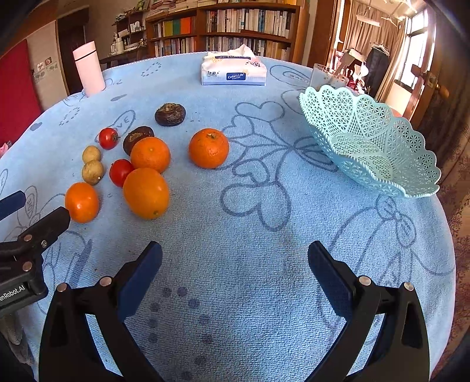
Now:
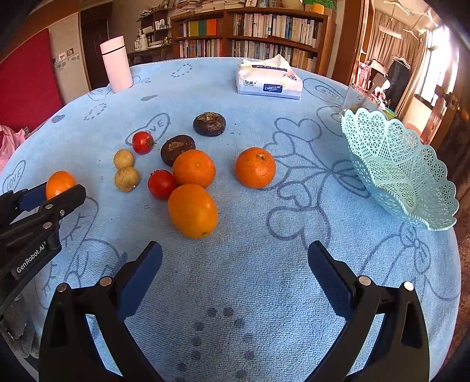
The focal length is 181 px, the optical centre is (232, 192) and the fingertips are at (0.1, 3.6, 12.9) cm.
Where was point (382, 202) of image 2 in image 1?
[351, 174]
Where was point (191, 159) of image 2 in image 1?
[145, 146]
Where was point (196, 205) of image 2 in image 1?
[147, 187]
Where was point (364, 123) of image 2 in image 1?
[330, 100]
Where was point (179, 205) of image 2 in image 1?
[131, 188]
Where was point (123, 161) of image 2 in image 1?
[90, 156]
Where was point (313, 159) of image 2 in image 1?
[273, 137]
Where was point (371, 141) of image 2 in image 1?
[338, 117]
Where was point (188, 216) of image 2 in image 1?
[139, 197]
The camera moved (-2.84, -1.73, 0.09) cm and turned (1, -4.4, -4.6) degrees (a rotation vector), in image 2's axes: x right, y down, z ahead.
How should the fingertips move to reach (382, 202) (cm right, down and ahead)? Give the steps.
In image 1: (351, 174)
Lens distortion: too large to triangulate
Depth ≈ 13.2 cm
Right of the camera ≈ 14.7 cm
Down from the camera ≈ 0.9 cm
Offset = (right, down, depth) − fingertips = (14.7, 0.9, 13.2) − (0.1, 3.6, 12.9) = (14.6, -2.7, 0.3) cm
Would closing now pinch that exact spot? no
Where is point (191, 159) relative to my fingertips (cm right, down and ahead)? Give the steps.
In image 1: (145, 146)
Lens distortion: too large to triangulate
Depth ≈ 15.4 cm
Right of the camera = (x − centre x) × depth ÷ focal length = (191 − 232) × 15.4 ÷ 181 = -3.5 cm
Down from the camera = (y − centre y) × depth ÷ focal length = (159 − 192) × 15.4 ÷ 181 = -2.8 cm
Offset = (right, down, depth) − fingertips = (-3.5, -2.8, 15.4) − (0.1, 3.6, 12.9) = (-3.6, -6.4, 2.5) cm
Would closing now pinch that exact spot? no
